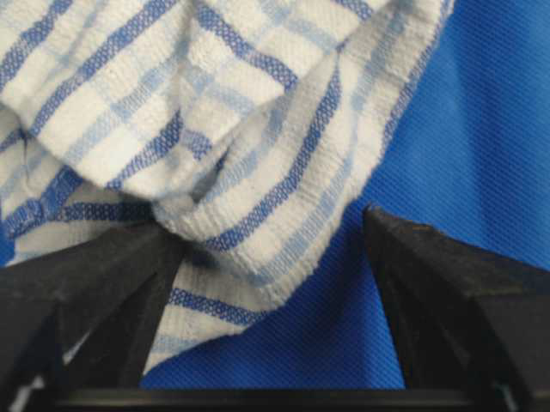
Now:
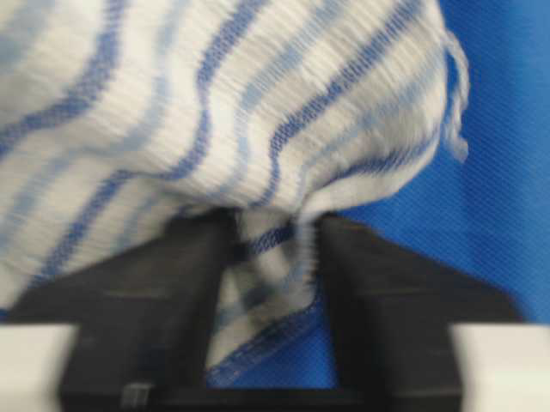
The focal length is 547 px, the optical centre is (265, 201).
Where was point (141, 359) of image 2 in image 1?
on the gripper
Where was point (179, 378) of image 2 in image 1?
on the gripper
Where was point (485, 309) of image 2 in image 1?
on the gripper
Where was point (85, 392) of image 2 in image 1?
on the gripper
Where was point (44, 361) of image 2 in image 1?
moved
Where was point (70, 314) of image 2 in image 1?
on the gripper
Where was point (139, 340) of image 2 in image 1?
on the gripper
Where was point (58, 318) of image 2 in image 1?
on the gripper
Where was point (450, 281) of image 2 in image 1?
on the gripper
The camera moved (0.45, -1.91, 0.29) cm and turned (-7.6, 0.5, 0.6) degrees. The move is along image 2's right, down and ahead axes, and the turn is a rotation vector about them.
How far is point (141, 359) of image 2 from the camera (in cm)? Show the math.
In image 1: it moves with the camera, so can't triangulate
Depth by eye: about 8.8 cm
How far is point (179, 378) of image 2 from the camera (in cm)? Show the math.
In image 1: it moves with the camera, so can't triangulate
Depth by eye: about 9.9 cm
